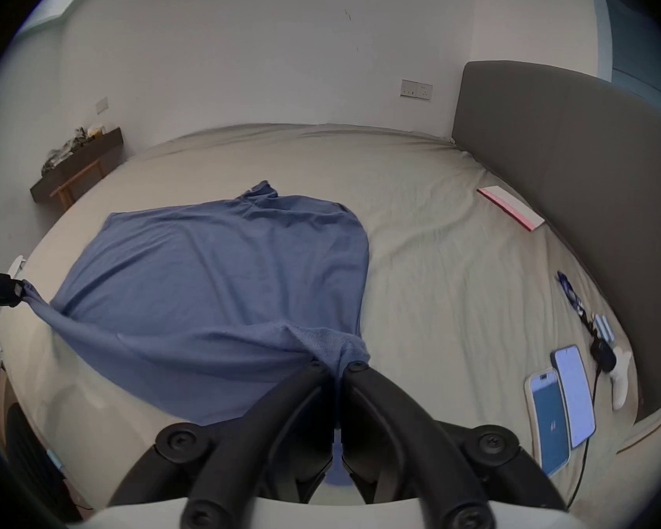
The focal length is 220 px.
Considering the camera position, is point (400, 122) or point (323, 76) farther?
point (400, 122)

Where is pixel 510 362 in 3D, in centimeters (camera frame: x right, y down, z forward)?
(23.4, 13.1, 20.8)

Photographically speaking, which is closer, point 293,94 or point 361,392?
point 361,392

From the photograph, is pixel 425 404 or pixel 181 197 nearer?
pixel 425 404

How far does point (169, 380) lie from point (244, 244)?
0.790 feet

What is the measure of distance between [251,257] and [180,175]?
545 millimetres

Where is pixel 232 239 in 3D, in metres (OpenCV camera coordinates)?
(-0.175, -0.043, 0.369)

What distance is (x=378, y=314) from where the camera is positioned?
10.67 inches

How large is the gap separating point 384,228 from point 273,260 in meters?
0.206

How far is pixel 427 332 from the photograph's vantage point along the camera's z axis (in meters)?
0.250

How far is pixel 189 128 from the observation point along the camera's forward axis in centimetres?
104.1

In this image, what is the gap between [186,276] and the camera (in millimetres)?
307

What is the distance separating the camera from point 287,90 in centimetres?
93.6

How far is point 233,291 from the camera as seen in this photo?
292mm

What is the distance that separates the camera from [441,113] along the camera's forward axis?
0.967m

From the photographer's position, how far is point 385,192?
49.8 centimetres

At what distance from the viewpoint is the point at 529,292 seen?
0.937 feet

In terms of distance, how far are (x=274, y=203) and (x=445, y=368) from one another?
0.389 metres

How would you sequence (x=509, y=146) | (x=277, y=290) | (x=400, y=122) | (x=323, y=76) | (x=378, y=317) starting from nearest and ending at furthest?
(x=378, y=317) < (x=277, y=290) < (x=509, y=146) < (x=323, y=76) < (x=400, y=122)

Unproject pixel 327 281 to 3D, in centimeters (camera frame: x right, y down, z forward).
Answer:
(-0.4, 2.4, 30.4)

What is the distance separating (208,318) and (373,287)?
0.227 meters

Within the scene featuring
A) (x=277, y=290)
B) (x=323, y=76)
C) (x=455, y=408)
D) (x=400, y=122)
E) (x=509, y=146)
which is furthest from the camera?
(x=400, y=122)

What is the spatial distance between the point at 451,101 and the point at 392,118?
379mm
